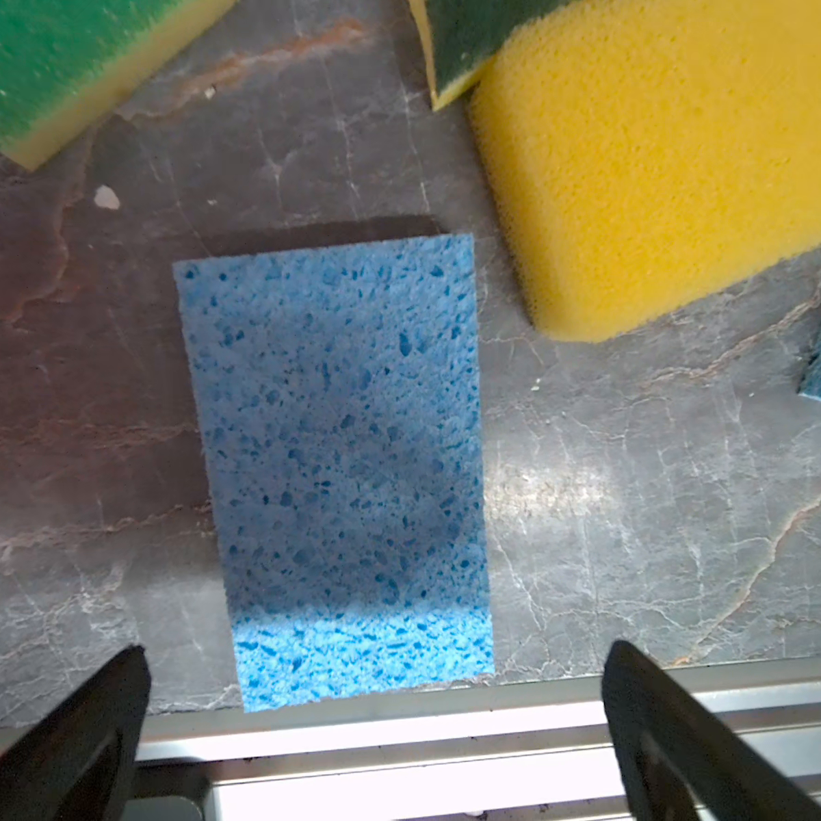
Would you say the metal rail at (435, 752) is left or right of the gripper?
Answer: Right.
How far off are the gripper fingertips from the blue sponge at (341, 462)?
Answer: 1.9 inches.
Is the yellow sponge at (720, 162) within 2 inches of the gripper's line of approach? Answer yes or no.
Answer: No.
